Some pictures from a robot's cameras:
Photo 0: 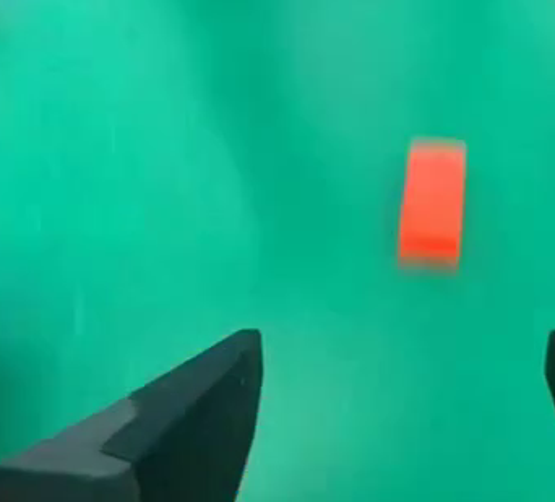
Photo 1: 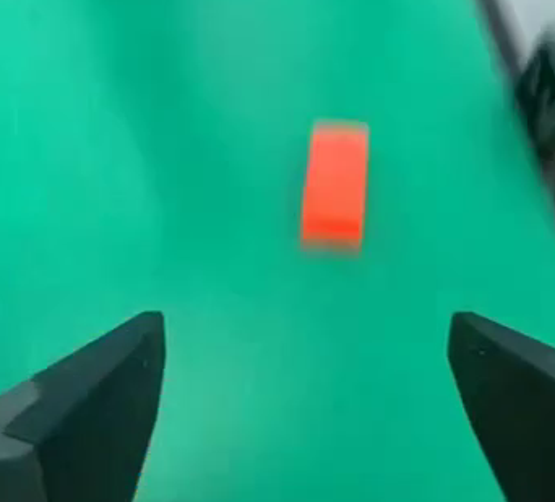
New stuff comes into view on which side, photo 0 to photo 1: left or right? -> Right
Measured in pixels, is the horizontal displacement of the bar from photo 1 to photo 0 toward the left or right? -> Right
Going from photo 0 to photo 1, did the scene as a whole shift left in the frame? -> Yes
